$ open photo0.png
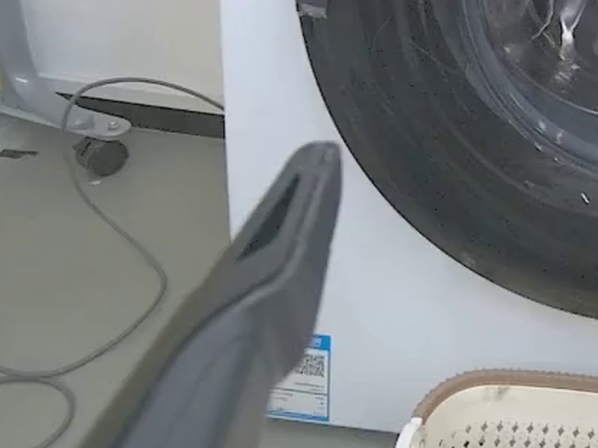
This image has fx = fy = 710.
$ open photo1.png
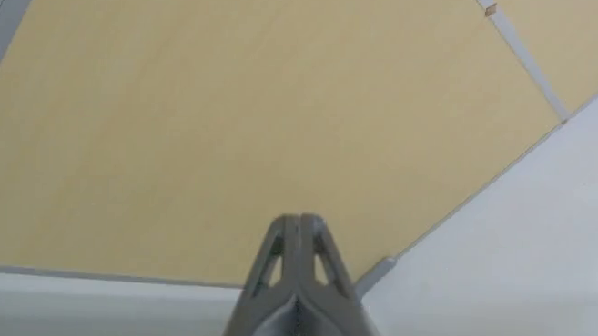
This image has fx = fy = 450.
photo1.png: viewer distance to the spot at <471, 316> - 1093 mm
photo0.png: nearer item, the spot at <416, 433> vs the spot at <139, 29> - the spot at <416, 433>
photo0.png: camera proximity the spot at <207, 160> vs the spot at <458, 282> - the spot at <458, 282>
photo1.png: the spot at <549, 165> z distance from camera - 1053 mm
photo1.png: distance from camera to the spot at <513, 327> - 1018 mm
